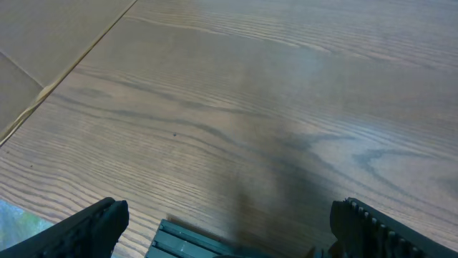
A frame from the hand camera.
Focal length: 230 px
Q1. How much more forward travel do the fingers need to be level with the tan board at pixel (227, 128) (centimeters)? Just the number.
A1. 28.1

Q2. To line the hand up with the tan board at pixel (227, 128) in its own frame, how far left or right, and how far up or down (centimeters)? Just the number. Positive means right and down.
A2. -0.5, 9.9

